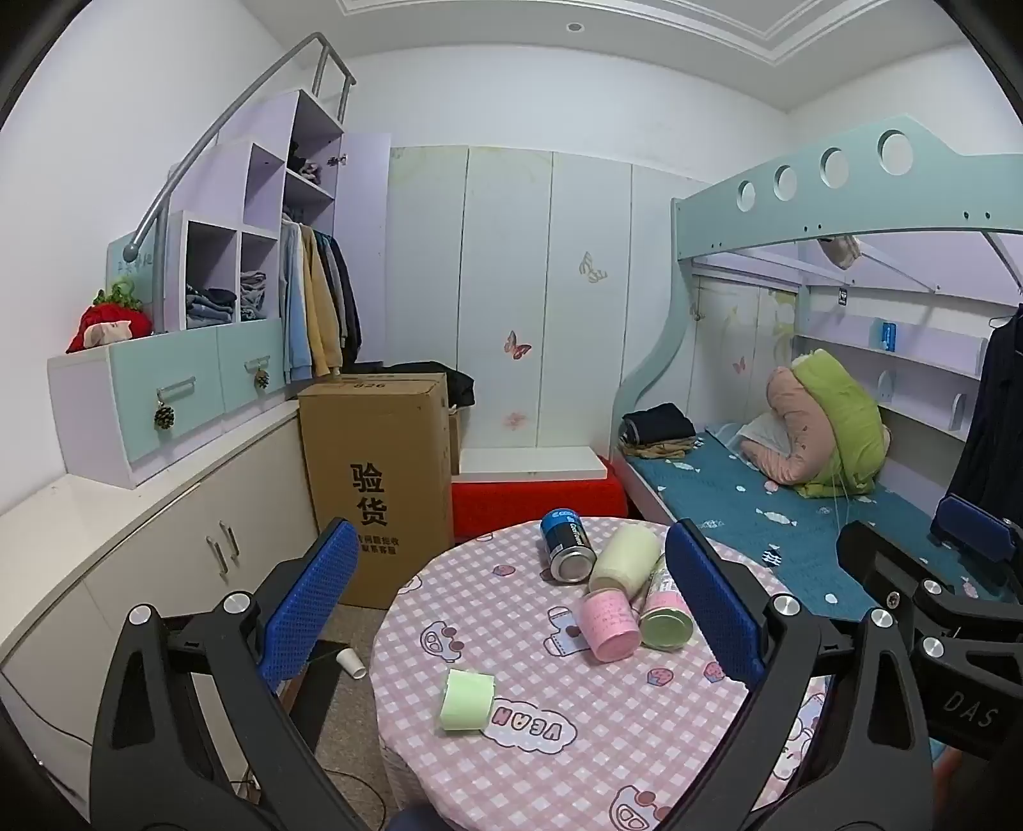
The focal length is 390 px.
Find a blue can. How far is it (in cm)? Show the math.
Position in the image: (566, 545)
Edges: (547, 551), (590, 541)
Span in the image = sqrt((590 - 547)**2 + (551 - 541)**2) = 44 px
Physical span ~ 5.9 cm
Depth = focal length * physical span / span in the image = 390 * 5.9 / 44 = 52.3 cm
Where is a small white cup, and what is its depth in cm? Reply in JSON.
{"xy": [351, 663], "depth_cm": 96.4}
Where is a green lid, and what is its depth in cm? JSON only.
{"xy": [667, 633], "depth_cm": 36.2}
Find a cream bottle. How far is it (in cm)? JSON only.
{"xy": [625, 556], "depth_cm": 46.1}
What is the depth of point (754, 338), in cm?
183.1
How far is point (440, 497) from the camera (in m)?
1.19
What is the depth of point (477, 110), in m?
1.47
